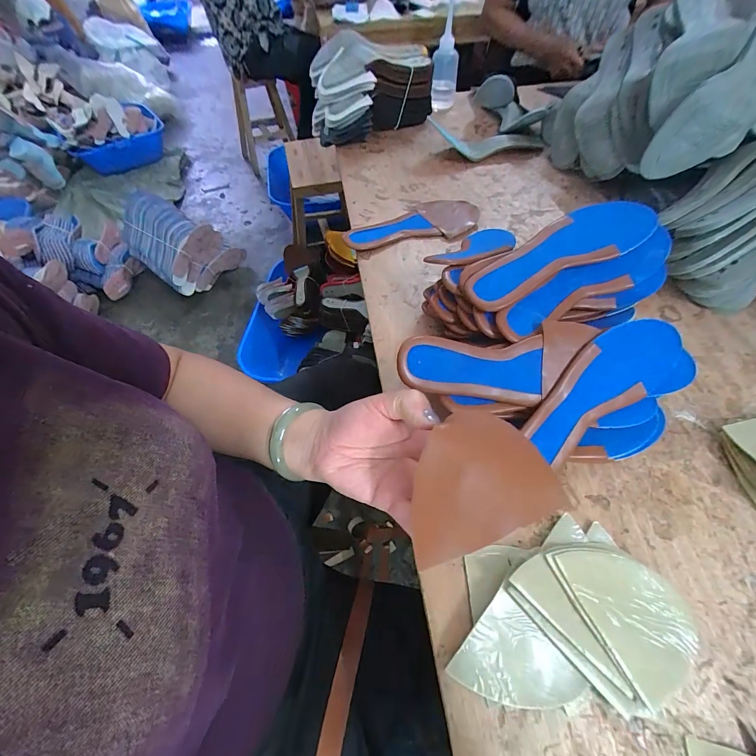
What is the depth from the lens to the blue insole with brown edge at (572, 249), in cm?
37.2
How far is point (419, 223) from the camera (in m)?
0.558
